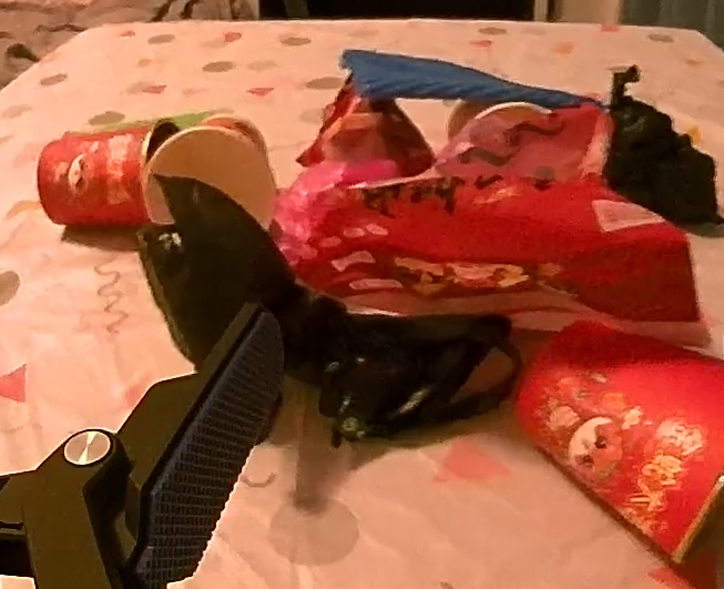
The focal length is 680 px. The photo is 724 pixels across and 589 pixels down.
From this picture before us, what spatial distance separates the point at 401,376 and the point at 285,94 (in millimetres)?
367

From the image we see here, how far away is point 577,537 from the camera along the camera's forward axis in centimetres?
22.8

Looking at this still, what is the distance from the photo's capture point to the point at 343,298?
0.932 ft

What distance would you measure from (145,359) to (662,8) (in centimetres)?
123.1

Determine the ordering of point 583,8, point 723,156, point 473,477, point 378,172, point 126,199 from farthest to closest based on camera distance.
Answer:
1. point 583,8
2. point 723,156
3. point 126,199
4. point 378,172
5. point 473,477

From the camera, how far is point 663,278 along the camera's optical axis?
0.206 meters

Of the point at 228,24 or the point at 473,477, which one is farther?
the point at 228,24

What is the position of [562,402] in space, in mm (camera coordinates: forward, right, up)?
(231, 69, -40)

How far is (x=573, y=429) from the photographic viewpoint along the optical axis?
0.226m

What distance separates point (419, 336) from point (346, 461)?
6.2cm

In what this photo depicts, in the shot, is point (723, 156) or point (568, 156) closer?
point (568, 156)

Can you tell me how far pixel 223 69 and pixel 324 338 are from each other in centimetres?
42.4

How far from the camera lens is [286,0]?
166.6 centimetres

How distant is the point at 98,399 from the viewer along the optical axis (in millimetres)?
291

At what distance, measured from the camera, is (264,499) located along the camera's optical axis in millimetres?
251

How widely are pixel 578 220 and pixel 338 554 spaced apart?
144 millimetres

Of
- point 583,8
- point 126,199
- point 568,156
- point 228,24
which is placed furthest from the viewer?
point 583,8

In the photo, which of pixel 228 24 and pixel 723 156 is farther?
pixel 228 24

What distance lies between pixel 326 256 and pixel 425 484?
0.095 metres

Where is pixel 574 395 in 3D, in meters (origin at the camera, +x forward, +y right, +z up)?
(0.227, 0.072, -0.037)

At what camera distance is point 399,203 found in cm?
23.0

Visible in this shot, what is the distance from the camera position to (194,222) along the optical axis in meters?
0.247

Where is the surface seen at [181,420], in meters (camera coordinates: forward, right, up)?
(0.092, -0.026, -0.018)
